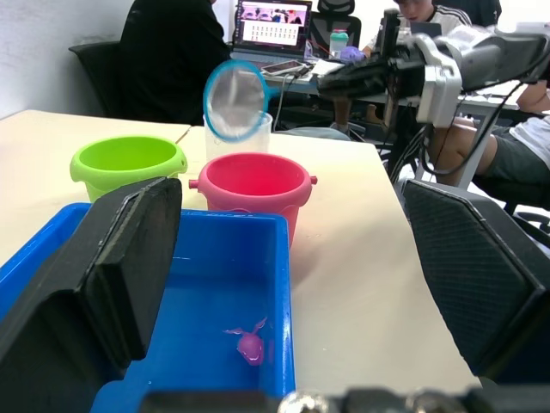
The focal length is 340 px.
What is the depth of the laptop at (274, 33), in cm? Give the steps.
Real span ≈ 30.6 cm
Edge pixels: (235, 33), (308, 33)
Apparent span = 308 - 235 = 73 px
Distance from the camera = focal length · real span / apparent span = 340 · 30.6 / 73 = 142.5 cm
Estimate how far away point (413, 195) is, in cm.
9.2
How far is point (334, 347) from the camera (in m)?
0.257
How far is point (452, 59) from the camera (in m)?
0.319
